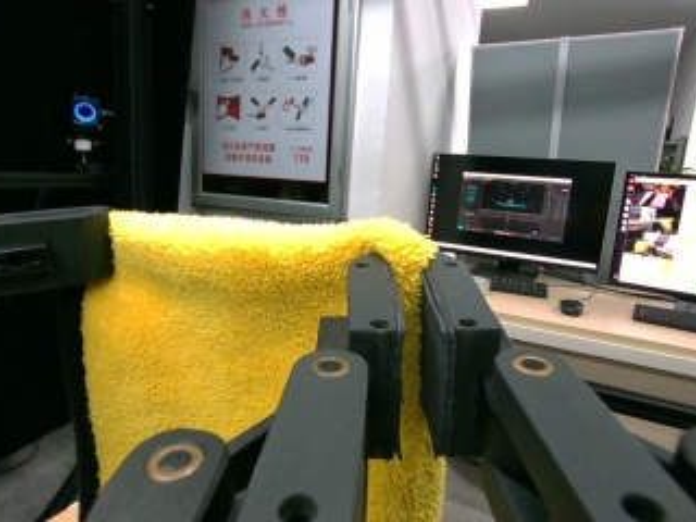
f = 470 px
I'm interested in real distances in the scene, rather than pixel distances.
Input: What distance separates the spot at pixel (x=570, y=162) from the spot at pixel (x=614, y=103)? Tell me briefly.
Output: Roughly 31 centimetres in a straight line.
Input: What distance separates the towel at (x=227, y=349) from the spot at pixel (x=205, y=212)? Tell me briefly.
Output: Roughly 170 centimetres in a straight line.
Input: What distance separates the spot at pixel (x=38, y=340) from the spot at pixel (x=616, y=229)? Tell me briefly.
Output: Roughly 199 centimetres in a straight line.
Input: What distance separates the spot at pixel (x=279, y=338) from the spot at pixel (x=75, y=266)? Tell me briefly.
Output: Roughly 8 centimetres in a straight line.
